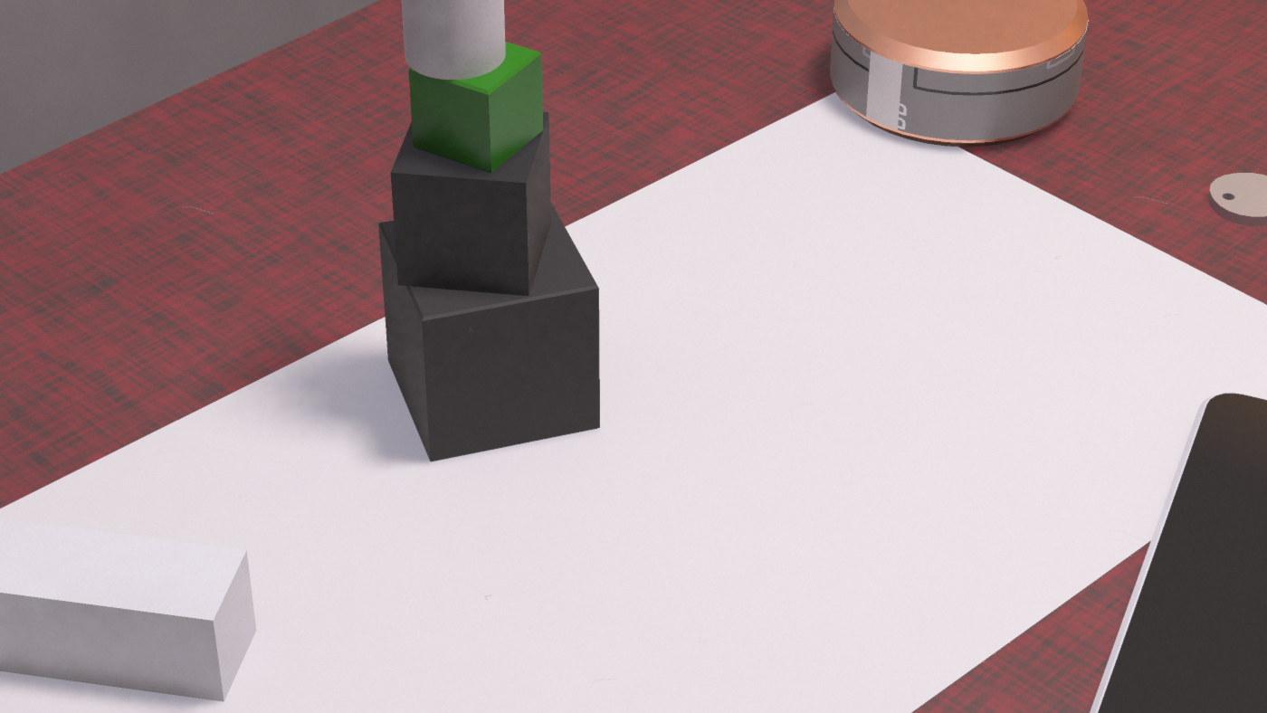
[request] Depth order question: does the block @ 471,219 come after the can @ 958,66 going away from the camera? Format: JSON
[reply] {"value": false}
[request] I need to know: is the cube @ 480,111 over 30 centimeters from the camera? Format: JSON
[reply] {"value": true}
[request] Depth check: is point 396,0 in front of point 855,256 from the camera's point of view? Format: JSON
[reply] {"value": false}
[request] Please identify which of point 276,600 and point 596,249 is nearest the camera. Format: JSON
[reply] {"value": "point 276,600"}
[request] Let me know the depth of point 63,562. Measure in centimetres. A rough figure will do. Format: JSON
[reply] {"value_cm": 60}
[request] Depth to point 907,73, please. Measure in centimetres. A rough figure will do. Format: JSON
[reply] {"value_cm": 79}
